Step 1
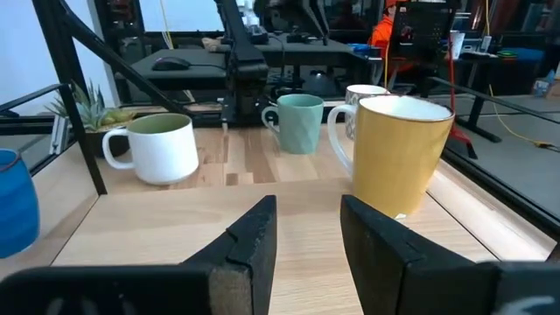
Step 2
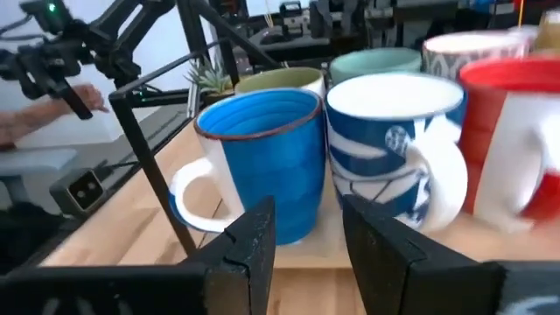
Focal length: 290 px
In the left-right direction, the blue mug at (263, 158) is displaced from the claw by 2 cm to the left.
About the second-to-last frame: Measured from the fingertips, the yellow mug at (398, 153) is 19 cm away.
